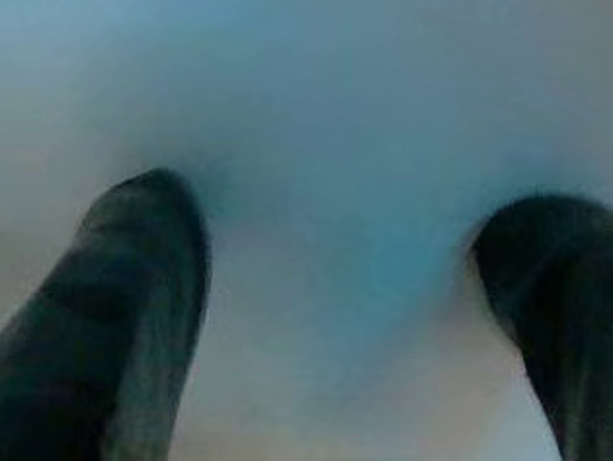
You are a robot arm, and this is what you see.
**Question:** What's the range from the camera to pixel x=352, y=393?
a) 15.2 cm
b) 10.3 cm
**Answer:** b

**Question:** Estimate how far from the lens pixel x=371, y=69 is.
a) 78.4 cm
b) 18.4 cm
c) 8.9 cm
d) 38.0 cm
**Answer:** c

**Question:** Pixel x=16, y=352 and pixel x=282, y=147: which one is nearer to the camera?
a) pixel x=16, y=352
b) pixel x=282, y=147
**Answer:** a

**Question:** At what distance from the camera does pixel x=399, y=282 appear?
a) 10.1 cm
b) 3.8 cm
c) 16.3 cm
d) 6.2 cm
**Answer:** a

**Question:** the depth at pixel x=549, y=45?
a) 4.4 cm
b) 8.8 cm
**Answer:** b

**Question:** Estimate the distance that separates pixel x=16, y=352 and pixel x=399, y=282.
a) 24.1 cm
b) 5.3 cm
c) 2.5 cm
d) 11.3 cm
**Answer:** b

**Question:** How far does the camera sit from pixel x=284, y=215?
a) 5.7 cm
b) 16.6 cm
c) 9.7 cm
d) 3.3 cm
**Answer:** c

